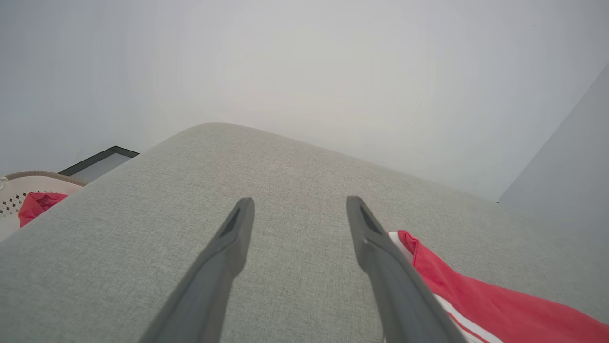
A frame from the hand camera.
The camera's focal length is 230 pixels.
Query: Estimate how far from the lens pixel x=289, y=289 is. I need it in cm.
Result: 22.1 cm
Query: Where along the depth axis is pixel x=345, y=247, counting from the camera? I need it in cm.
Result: 26.6 cm
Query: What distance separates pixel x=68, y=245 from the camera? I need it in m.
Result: 0.219 m
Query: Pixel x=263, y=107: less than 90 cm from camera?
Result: yep
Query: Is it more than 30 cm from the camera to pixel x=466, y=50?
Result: yep
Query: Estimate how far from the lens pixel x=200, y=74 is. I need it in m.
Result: 0.714 m
